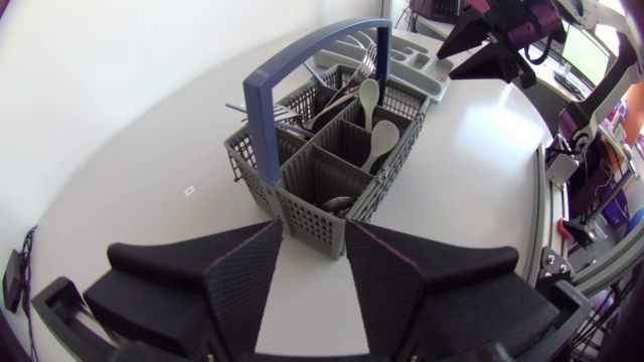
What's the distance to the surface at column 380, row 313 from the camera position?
6.2 cm
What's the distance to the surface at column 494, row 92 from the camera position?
50.3 cm
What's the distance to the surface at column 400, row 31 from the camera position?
81.7 cm
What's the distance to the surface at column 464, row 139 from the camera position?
37.6 cm
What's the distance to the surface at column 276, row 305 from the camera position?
22.2 cm
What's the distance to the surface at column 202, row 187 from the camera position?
33.6 cm
